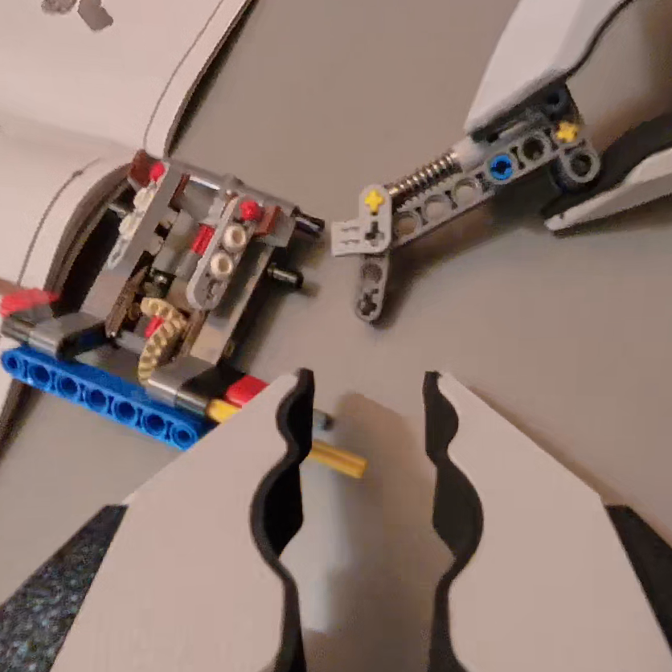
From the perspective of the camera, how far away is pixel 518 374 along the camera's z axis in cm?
15.8

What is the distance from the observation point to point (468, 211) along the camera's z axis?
165mm

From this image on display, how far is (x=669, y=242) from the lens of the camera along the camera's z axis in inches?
6.37

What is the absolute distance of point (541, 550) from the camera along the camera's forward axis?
0.082 meters

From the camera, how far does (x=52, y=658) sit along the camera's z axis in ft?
0.227

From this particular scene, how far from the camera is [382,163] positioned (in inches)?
7.70
